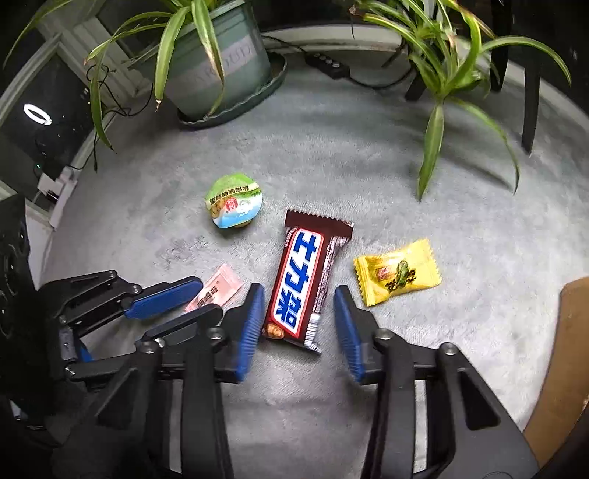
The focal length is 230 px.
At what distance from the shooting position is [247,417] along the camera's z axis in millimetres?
109

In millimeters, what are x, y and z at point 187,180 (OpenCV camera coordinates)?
(-104, -50, 198)

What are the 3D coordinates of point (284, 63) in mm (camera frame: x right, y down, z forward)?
(-12, -198, 210)

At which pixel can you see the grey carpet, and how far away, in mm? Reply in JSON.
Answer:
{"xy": [368, 166], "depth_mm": 150}

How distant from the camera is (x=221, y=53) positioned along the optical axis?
149 millimetres

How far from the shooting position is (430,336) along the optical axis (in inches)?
3.98

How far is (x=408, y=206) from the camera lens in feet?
0.432

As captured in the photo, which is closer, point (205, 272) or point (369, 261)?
point (369, 261)

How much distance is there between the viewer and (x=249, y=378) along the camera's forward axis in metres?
0.120

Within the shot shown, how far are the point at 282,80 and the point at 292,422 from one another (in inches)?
12.23

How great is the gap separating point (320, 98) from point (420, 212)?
142 mm

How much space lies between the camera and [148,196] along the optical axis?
21.2cm

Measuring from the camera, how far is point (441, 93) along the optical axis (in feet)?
0.326

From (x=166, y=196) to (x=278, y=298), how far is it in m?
0.165

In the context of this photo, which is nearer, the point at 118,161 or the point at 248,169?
the point at 248,169

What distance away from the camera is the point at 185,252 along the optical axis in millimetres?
167

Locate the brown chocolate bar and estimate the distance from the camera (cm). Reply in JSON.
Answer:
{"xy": [306, 284], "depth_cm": 11.3}

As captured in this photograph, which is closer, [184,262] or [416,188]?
[416,188]

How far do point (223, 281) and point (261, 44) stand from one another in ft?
0.779
